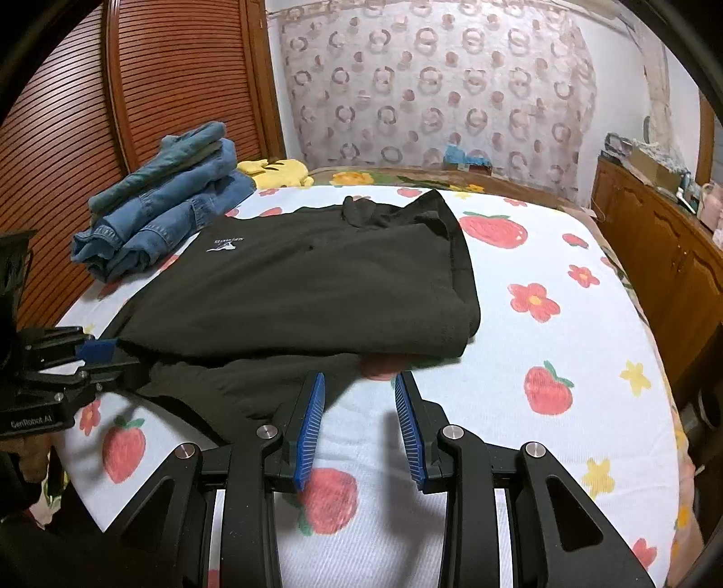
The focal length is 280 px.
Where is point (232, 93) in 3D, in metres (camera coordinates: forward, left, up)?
(0.822, 0.525, 0.889)

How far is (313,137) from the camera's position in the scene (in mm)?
1888

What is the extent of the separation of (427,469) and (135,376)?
17.4 centimetres

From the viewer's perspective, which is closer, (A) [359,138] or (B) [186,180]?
(B) [186,180]

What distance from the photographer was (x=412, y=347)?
16.6cm

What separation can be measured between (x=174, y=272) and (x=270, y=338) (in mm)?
168

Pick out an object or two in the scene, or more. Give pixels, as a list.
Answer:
- slatted wooden wardrobe [136, 113]

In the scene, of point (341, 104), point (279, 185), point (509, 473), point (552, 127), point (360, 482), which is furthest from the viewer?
point (341, 104)

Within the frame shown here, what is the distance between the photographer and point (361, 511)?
11.0cm

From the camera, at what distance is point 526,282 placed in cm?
21.5

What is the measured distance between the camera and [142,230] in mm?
261

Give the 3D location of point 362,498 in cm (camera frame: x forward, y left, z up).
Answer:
(11.5, -0.2, -9.2)

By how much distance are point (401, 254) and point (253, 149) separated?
46.61 inches

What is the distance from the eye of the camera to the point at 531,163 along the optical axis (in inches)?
57.13

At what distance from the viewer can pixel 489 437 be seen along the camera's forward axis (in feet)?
0.416

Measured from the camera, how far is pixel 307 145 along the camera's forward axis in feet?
6.405

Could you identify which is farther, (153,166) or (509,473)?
(153,166)

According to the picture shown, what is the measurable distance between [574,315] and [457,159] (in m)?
1.774
